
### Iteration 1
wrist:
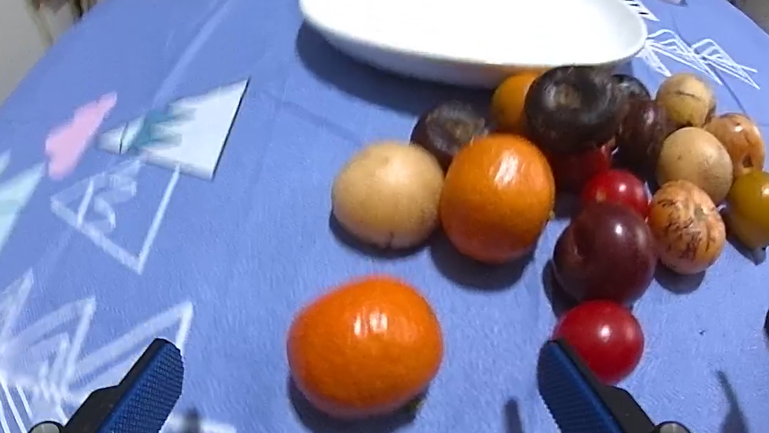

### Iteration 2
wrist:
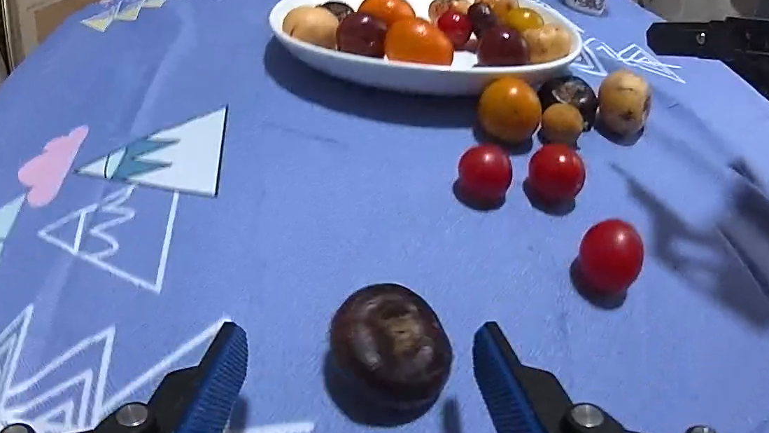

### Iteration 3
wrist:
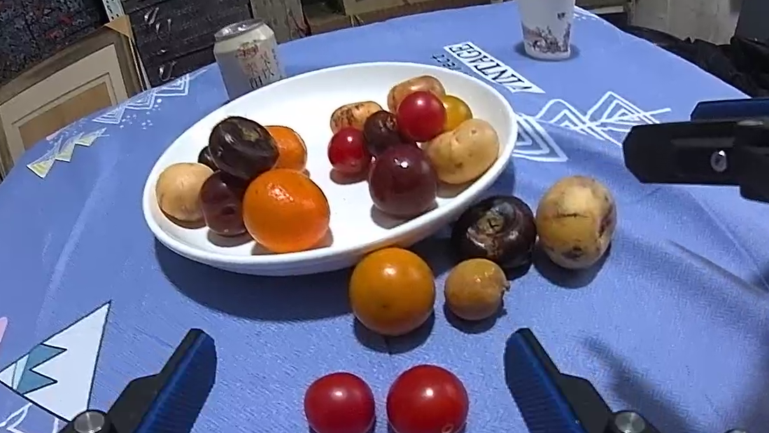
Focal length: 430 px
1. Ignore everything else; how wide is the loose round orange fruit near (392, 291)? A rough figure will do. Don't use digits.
Four centimetres
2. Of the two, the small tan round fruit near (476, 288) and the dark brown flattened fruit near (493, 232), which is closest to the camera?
The small tan round fruit
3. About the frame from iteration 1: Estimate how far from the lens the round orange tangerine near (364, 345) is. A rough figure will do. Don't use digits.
Eleven centimetres
